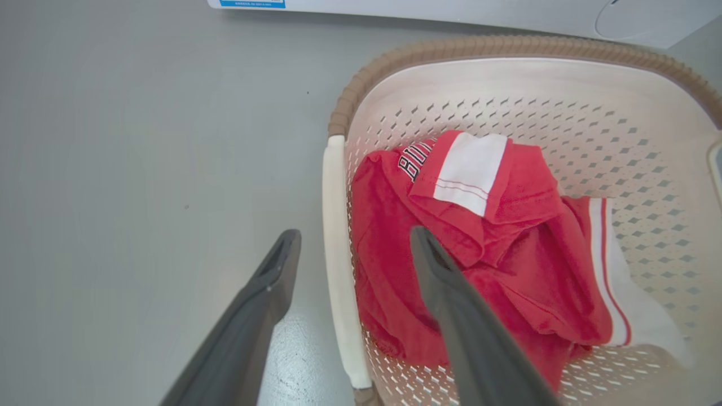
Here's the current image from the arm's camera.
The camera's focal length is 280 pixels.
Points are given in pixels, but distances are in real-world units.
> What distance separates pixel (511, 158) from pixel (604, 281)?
My estimate is 0.114 meters.
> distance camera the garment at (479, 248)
Somewhere near 0.172 meters.
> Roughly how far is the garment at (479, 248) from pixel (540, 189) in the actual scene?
Around 0.063 meters, point to point.
